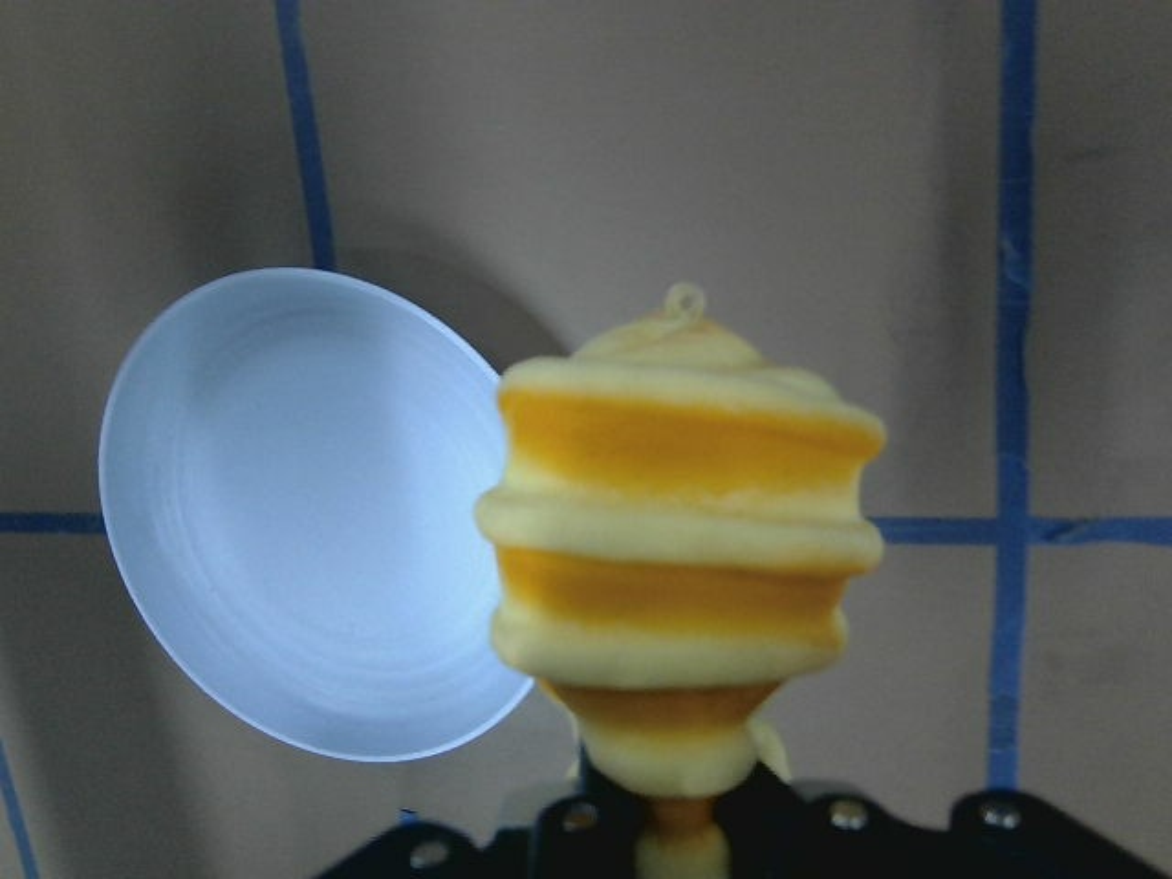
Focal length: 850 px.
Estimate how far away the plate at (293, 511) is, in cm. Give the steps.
Real size ≈ 19.6 cm
Edge pixels: (279, 267), (334, 757)
Apparent size = sqrt((334 - 279)^2 + (757 - 267)^2) = 493 px
Depth = focal length * real size / apparent size = 850 * 19.6 / 493 = 33.8 cm
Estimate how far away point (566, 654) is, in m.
0.111
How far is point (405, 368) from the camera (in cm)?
31.5
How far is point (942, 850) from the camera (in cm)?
10.4
